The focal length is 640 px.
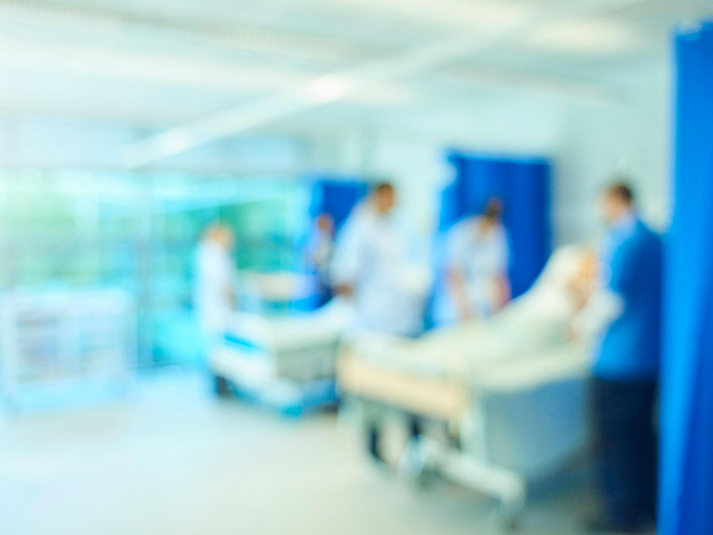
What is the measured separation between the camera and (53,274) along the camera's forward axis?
590cm

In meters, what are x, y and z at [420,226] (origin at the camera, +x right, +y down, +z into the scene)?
(0.69, -0.44, 6.94)

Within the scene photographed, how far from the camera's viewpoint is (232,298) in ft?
18.8

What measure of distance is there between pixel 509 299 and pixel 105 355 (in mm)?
3461

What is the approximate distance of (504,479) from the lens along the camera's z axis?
3038 millimetres

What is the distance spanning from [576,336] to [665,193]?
5.58 ft

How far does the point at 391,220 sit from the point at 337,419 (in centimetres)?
156

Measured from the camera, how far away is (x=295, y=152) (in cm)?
715

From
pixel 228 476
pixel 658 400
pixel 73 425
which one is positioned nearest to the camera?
pixel 658 400

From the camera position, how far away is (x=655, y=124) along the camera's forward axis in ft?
16.7

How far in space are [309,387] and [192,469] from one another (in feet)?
4.14

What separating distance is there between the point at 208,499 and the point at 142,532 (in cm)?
45

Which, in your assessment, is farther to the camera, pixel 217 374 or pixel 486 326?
pixel 217 374

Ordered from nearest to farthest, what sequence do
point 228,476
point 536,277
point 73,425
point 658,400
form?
point 658,400 → point 228,476 → point 73,425 → point 536,277

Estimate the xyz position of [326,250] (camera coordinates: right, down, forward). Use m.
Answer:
(-0.29, -0.16, 6.20)

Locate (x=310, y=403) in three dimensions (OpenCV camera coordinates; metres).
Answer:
(-0.35, 1.03, 4.82)

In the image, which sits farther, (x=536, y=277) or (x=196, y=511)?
(x=536, y=277)

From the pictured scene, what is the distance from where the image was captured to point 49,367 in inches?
203

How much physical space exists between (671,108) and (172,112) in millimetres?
4587

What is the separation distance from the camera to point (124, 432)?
444 centimetres

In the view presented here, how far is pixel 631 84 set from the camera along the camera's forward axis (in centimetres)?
518

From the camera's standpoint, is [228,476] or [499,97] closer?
[228,476]

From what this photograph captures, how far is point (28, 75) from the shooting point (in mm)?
4497
